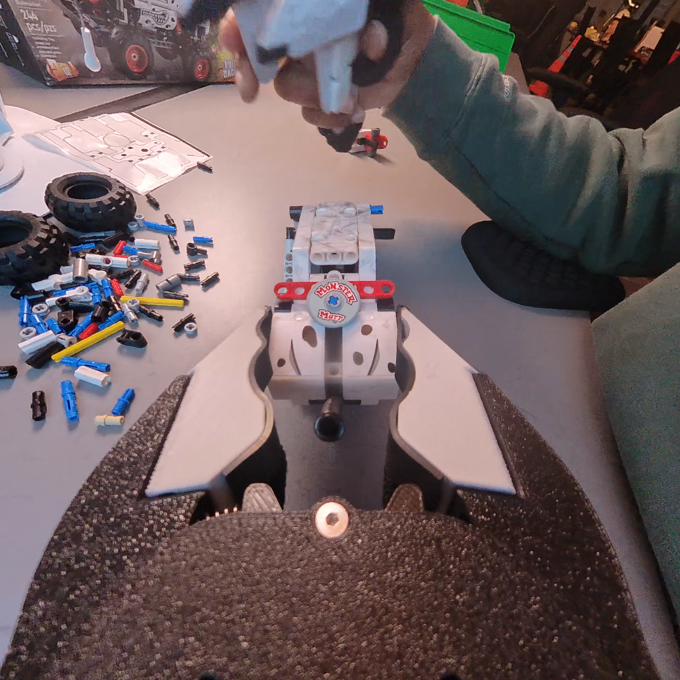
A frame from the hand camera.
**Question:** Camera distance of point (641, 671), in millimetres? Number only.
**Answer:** 40

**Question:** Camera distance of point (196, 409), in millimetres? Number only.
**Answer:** 79

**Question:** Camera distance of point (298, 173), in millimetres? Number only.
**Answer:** 347

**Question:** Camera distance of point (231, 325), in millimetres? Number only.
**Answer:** 209

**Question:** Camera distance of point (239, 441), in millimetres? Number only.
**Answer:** 71

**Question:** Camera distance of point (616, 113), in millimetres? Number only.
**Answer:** 1043

